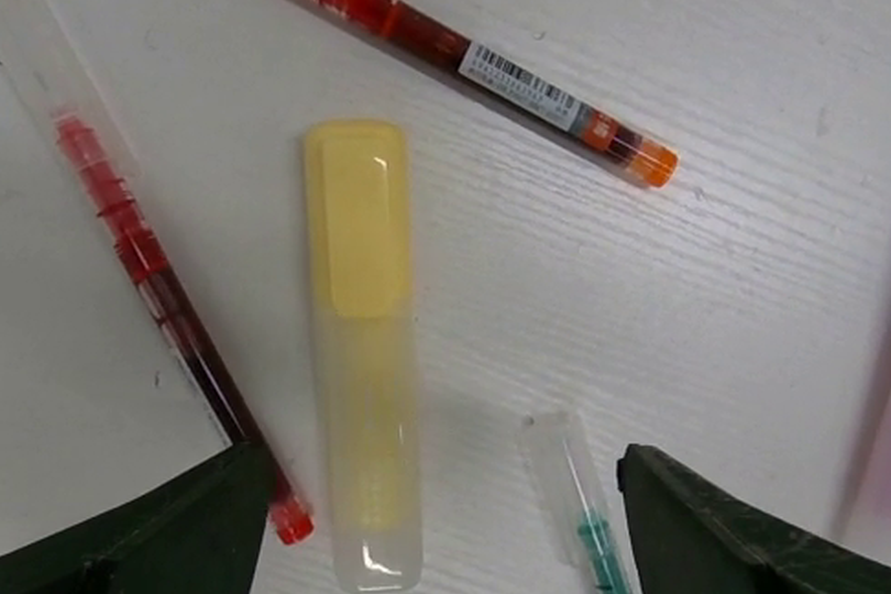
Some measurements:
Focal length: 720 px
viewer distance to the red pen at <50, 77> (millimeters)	162
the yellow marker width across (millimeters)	23
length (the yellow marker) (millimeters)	118
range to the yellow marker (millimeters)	160
